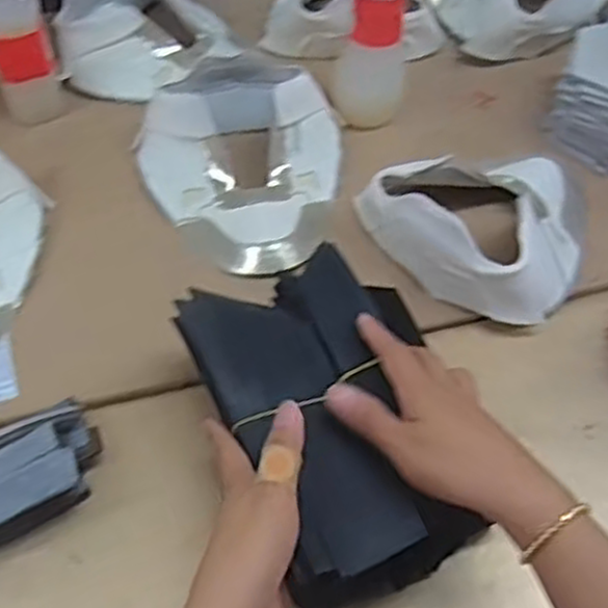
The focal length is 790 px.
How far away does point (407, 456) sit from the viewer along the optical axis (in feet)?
1.425

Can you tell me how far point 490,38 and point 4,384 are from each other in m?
0.580

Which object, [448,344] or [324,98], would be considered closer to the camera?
[448,344]

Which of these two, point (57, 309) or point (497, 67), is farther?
point (497, 67)

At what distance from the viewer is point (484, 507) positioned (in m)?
0.408

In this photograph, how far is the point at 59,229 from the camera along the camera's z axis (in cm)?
67.5

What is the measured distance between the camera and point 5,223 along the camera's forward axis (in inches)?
25.22

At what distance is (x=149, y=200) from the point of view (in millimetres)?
698

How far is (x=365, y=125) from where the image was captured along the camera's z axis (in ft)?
2.538

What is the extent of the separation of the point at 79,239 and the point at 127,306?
81mm

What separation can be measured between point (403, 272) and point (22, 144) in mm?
378

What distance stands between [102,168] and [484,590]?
1.597ft

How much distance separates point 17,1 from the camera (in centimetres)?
67.8

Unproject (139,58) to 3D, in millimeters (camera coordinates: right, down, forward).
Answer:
(-165, -246, 789)

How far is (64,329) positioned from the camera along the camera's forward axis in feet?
2.028

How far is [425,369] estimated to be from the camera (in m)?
0.482

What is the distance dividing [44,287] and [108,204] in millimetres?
101

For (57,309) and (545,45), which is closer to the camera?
(57,309)

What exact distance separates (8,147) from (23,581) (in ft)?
1.340

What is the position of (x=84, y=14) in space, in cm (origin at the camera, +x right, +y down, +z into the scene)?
(-21.5, -28.5, 77.0)

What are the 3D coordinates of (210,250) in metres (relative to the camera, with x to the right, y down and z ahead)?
(-0.078, -0.045, 0.662)

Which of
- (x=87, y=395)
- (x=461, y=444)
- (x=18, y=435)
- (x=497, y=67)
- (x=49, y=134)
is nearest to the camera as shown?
(x=461, y=444)

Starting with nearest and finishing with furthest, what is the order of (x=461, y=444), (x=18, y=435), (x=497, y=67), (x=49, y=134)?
(x=461, y=444)
(x=18, y=435)
(x=49, y=134)
(x=497, y=67)
